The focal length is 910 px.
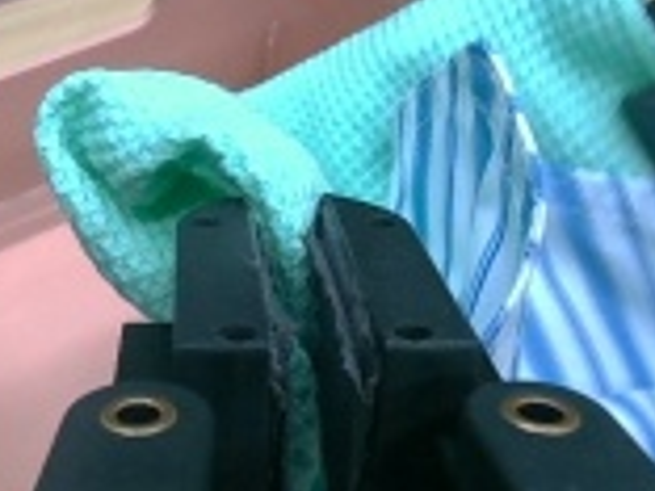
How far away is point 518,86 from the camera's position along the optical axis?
0.153m

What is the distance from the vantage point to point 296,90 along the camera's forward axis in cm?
16.6

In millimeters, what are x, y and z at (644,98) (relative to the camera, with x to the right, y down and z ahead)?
(48, -23, 148)

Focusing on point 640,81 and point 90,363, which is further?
point 90,363

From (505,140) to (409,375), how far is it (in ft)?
0.207

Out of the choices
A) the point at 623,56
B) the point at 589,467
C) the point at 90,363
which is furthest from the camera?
the point at 90,363

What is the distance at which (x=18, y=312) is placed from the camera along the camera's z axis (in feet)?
0.941

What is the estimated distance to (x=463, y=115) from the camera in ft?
0.465

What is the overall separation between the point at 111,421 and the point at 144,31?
26.1cm

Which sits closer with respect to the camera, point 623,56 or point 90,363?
point 623,56

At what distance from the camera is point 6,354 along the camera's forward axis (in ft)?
0.902

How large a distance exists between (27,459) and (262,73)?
16.9 cm

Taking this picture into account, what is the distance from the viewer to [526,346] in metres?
0.139

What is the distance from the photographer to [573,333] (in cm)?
14.7

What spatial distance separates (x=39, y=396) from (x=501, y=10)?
0.181 m

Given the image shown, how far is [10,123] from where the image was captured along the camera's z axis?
0.300m

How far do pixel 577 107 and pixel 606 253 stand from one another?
24mm

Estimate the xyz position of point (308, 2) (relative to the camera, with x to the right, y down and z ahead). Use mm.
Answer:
(-8, -84, 321)

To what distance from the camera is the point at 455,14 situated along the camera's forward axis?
0.513 feet

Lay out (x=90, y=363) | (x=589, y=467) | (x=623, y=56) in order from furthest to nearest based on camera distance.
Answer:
(x=90, y=363) > (x=623, y=56) > (x=589, y=467)

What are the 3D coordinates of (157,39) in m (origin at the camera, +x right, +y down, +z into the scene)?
(-0.060, -0.071, 0.317)
